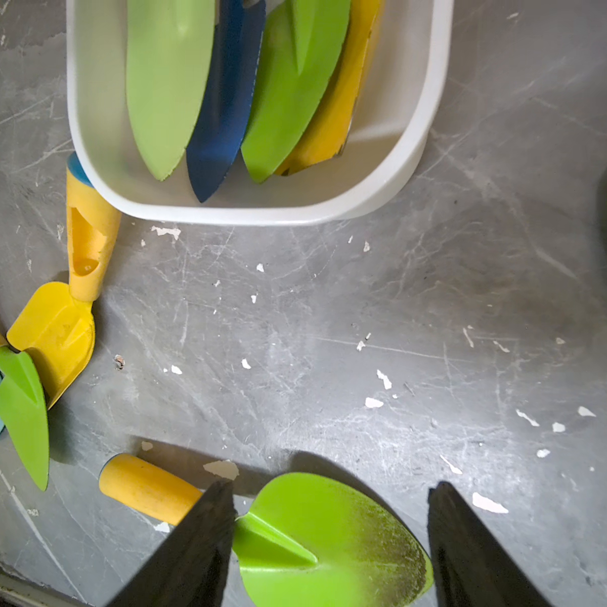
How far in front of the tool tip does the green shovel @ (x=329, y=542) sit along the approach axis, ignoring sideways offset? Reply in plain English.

45 mm from the fingertips.

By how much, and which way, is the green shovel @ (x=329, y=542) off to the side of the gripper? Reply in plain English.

Close to 4 mm to the right.

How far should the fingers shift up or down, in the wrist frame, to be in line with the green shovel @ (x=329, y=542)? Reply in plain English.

Looks like 95 mm down.

